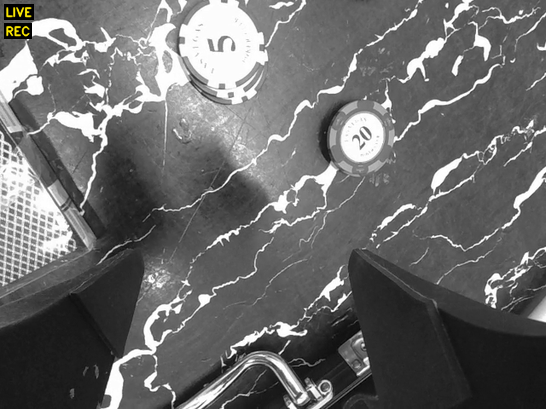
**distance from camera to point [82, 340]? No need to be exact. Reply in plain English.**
Point [82, 340] has a depth from the camera of 0.09 meters.

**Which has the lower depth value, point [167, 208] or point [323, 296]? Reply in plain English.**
Comparing point [167, 208] with point [323, 296], the nearer to the camera is point [167, 208].

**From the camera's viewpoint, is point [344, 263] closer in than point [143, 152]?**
nope

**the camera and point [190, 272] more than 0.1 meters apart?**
yep

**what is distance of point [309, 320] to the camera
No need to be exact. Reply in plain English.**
From where the picture was taken, point [309, 320] is about 0.23 meters away.

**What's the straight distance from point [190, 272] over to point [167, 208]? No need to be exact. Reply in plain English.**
The Euclidean distance from point [190, 272] to point [167, 208] measures 0.04 meters.

